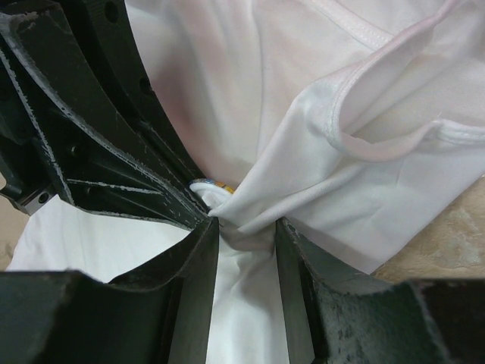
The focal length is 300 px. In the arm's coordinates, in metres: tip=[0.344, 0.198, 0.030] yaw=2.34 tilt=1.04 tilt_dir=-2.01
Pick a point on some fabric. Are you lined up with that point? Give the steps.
Fabric: pixel (337, 110)
Going straight down, the gripper lands at: (245, 222)
Error right in the image ~ 0.052 m
Error up in the image ~ 0.043 m
Image right, in the arm's axes = (cos(yaw), sin(yaw)) = (cos(2.34), sin(2.34)) = (-0.696, 0.718)
Image up, in the arm's axes = (-sin(yaw), cos(yaw)) = (-0.718, -0.696)
Move = error right * image right + error up * image up = 0.052 * (-0.696, 0.718) + 0.043 * (-0.718, -0.696) = (-0.067, 0.007) m
New position = tip + move = (0.344, 0.198) + (-0.067, 0.007) = (0.277, 0.205) m
Distance to move = sqrt((-0.067)**2 + 0.007**2) = 0.067 m
Lined up (within 0.02 m)? 0.067 >= 0.02, so no
